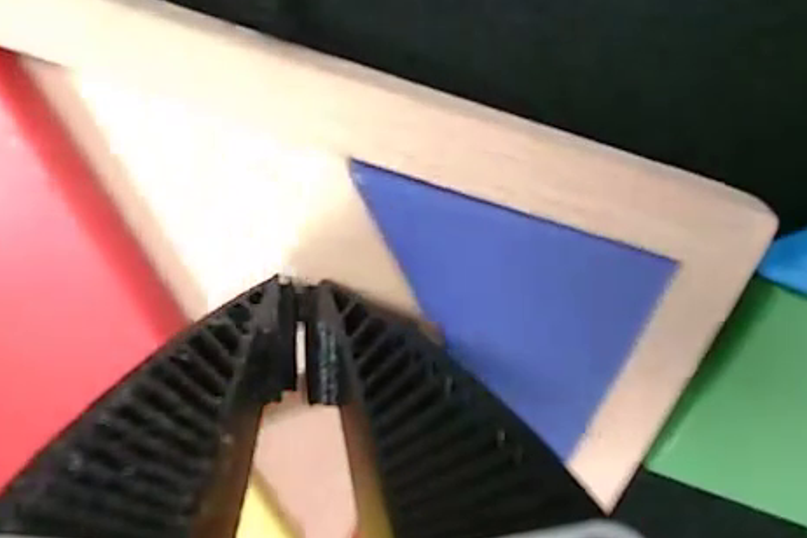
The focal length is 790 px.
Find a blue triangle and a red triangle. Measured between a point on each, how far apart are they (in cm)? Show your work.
Blue triangle: pixel (519, 297), depth ≈ 11.8 cm
Red triangle: pixel (14, 297), depth ≈ 12.4 cm
Offset in the image plane ≈ 7.7 cm
Depth offset = 12.4 - 11.8 = 0.6 cm
Straight-line distance = sqrt(offset in the image plane^2 + depth offset^2) = sqrt(7.7^2 + 0.6^2) = 7.7 cm
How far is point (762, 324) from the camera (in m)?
0.118
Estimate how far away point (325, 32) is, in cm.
10.9
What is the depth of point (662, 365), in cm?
12.1
